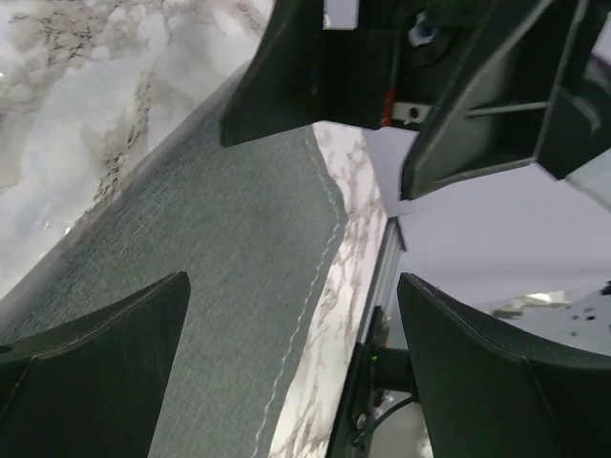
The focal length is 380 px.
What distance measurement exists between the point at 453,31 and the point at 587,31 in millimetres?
97

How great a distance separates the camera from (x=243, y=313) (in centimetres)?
31.2

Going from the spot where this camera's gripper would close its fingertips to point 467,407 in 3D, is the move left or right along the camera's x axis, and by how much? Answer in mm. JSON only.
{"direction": "right", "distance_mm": 43}

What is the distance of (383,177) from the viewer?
68.6 centimetres

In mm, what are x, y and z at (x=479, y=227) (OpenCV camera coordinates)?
(331, -12, 717)

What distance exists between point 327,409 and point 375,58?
1.300 feet

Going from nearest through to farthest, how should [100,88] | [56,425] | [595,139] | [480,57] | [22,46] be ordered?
1. [56,425]
2. [480,57]
3. [22,46]
4. [100,88]
5. [595,139]

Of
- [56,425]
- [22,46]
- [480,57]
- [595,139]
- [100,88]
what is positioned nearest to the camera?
[56,425]

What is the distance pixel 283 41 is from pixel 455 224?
637 millimetres

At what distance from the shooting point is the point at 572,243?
685 mm

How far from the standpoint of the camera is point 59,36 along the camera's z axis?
18.8cm

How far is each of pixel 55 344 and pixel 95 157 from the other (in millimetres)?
155

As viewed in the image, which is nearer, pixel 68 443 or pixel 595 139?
pixel 68 443

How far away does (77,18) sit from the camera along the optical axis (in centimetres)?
19.7

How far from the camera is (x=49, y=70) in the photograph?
0.183m

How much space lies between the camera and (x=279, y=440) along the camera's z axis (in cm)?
35.0

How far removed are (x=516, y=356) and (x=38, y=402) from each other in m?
0.087

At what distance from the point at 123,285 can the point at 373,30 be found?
0.636ft

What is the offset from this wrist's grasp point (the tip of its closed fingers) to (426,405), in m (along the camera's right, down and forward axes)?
(0.043, 0.034, -0.035)

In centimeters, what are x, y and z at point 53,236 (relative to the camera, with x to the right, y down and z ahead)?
(-12.4, 0.1, 18.1)

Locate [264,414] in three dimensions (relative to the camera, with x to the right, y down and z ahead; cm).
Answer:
(-3.8, 16.0, 32.8)

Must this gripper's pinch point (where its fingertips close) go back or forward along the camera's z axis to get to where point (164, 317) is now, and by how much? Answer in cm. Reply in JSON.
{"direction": "back", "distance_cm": 2.5}

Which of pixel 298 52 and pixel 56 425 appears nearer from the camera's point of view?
pixel 56 425

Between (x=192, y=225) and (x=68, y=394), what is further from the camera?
(x=192, y=225)

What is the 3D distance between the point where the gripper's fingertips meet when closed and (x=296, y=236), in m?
0.250

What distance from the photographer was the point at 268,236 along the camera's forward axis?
35.1 cm

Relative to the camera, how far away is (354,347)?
53.7 cm
